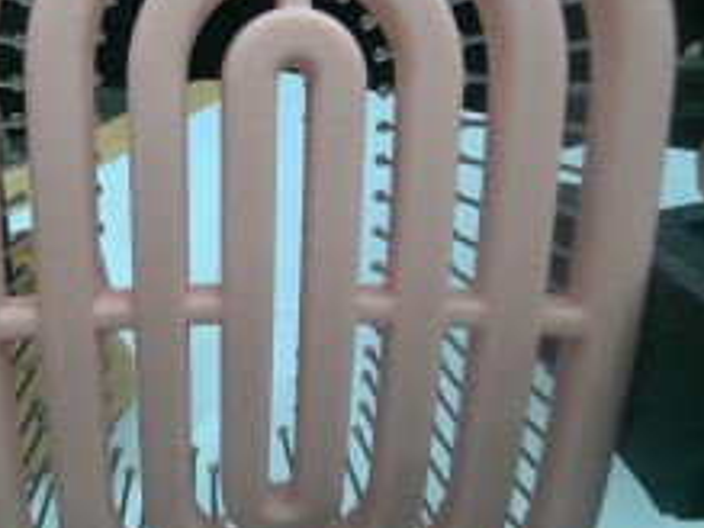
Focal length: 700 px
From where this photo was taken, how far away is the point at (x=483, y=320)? 0.078 meters
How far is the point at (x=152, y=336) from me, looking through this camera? 0.070 meters
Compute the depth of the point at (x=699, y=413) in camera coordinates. 0.073 meters
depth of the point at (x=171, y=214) 0.067 meters
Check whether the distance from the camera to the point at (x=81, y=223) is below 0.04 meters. No
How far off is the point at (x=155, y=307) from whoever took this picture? 0.069 meters
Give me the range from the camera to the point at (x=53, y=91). 0.063 meters
